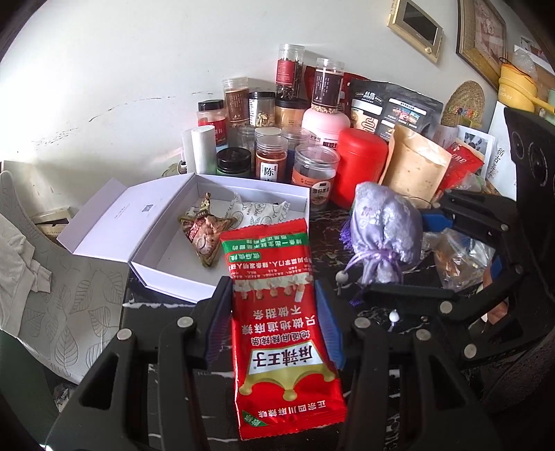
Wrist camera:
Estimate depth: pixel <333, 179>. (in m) Approximately 0.450 meters
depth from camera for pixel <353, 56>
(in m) Approximately 0.461 meters
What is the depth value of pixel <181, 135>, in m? Approximately 0.558 meters
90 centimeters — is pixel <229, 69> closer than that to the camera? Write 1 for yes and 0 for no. 1
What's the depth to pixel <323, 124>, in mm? Approximately 453 millimeters
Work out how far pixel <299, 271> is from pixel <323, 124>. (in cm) Approximately 44.0 centimeters
